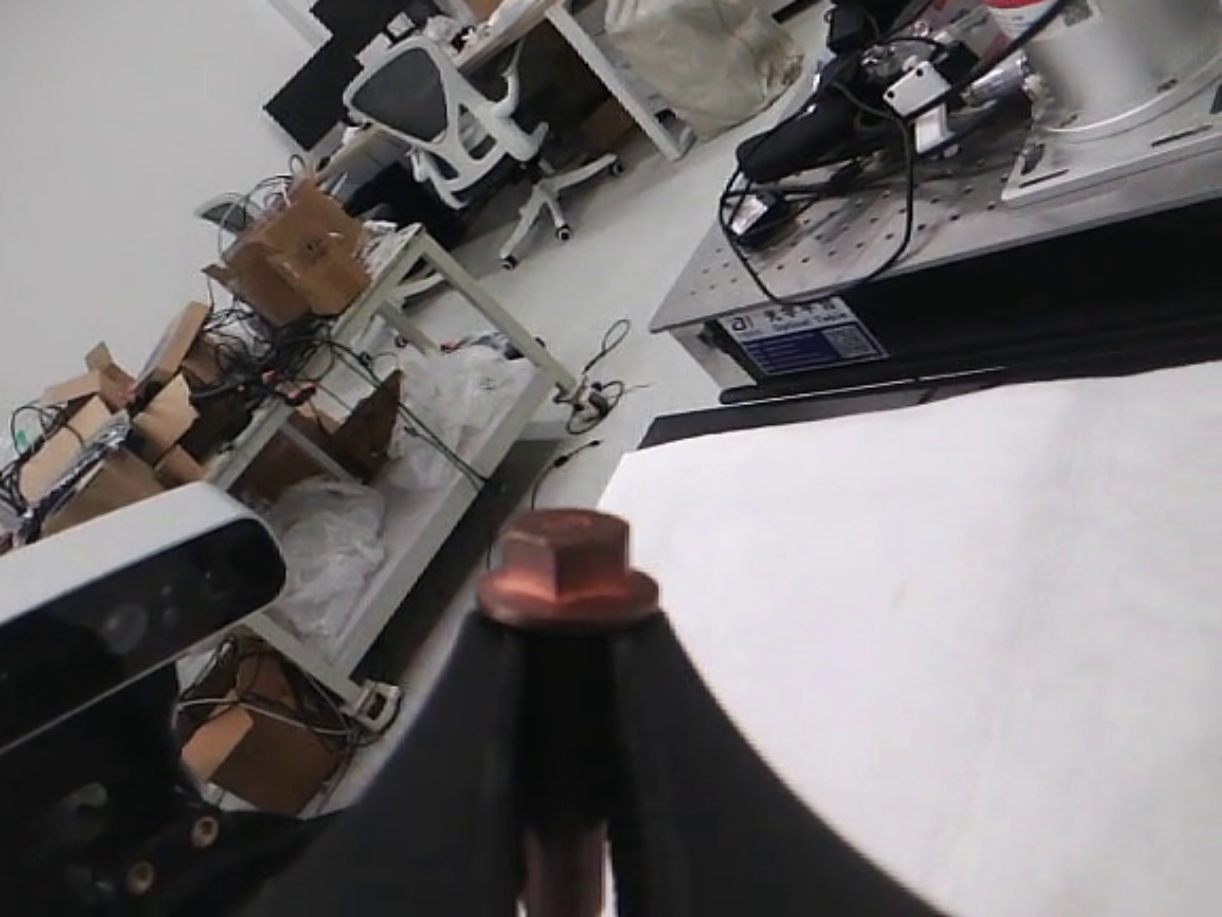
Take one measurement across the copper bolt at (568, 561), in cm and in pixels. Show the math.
Physical size ≈ 1.3 cm
Opposite edges: (568, 511), (568, 627)
Apparent size = 627 − 511 = 116 px
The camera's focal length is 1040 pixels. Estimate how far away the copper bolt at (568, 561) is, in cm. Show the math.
Distance from the camera = focal length × physical size ÷ apparent size = 1040 × 1.3 ÷ 116 = 11.7 cm
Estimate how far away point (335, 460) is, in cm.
305.5
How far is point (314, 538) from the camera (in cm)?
275.2
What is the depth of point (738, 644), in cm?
60.1
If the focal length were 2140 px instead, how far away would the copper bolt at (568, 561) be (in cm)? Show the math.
Distance from the camera = focal length × physical size ÷ apparent size = 2140 × 1.3 ÷ 116 = 24.0 cm
